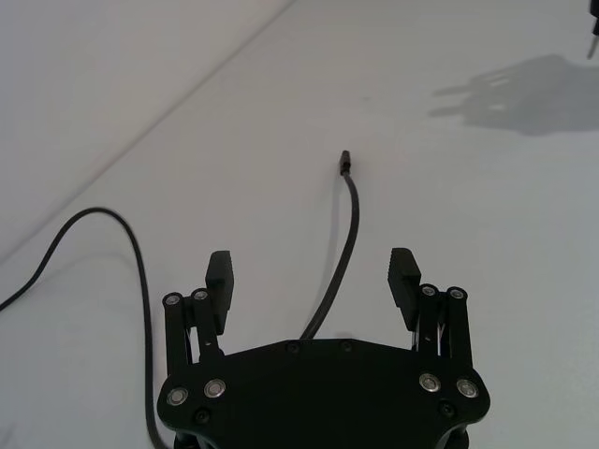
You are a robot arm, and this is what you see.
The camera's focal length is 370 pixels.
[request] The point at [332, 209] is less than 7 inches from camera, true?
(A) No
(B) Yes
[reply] (A) No
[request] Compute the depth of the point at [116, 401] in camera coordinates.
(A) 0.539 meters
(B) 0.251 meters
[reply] (B) 0.251 meters
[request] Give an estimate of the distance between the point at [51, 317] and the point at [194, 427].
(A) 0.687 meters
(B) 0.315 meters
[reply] (B) 0.315 meters
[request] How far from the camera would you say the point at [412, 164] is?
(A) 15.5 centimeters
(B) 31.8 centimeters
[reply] (B) 31.8 centimeters
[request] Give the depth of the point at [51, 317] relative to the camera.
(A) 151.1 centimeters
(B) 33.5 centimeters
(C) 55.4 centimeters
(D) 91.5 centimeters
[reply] (B) 33.5 centimeters
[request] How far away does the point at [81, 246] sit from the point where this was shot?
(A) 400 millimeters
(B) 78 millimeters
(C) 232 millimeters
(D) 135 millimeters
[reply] (A) 400 millimeters
